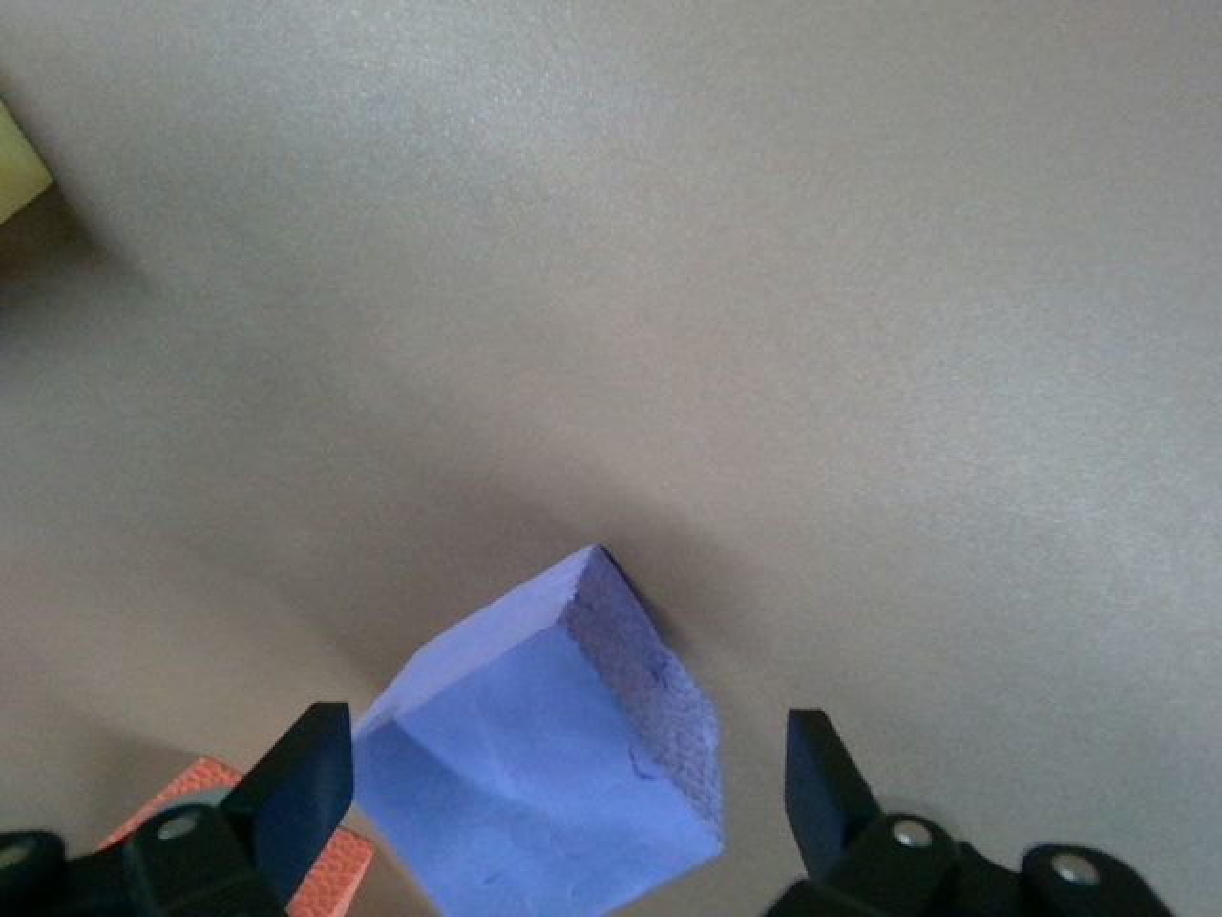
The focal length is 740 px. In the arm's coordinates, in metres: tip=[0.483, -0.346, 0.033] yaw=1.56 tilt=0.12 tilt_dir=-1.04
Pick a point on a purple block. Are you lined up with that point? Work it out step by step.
Purple block: pixel (545, 765)
Where the gripper would land: (570, 746)
Error right in the image ~ -0.002 m
Error up in the image ~ 0.006 m (measured in the arm's xy plane; from this camera angle, the point appears below the landing spot)
Image right, in the arm's axes = (cos(yaw), sin(yaw)) = (cos(1.56), sin(1.56)) = (0.011, 1.000)
Image up, in the arm's axes = (-sin(yaw), cos(yaw)) = (-1.000, 0.011)
Move = error right * image right + error up * image up = -0.002 * (0.011, 1.000) + 0.006 * (-1.000, 0.011) = (-0.006, -0.002) m
New position = tip + move = (0.483, -0.346) + (-0.006, -0.002) = (0.477, -0.348) m
Length of the move = sqrt((-0.006)**2 + (-0.002)**2) = 0.006 m
Lined up (within 0.02 m)? 0.006 < 0.02, so yes
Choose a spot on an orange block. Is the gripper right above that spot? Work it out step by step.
Orange block: pixel (333, 877)
Where the gripper would land: (570, 746)
Error right in the image ~ -0.073 m
Error up in the image ~ -0.058 m
Image right, in the arm's axes = (cos(yaw), sin(yaw)) = (cos(1.56), sin(1.56)) = (0.011, 1.000)
Image up, in the arm's axes = (-sin(yaw), cos(yaw)) = (-1.000, 0.011)
Move = error right * image right + error up * image up = -0.073 * (0.011, 1.000) + (-0.058) * (-1.000, 0.011) = (0.057, -0.074) m
New position = tip + move = (0.483, -0.346) + (0.057, -0.074) = (0.540, -0.420) m
Length of the move = sqrt(0.057**2 + (-0.074)**2) = 0.093 m
Lined up (within 0.02 m)? 0.093 >= 0.02, so no
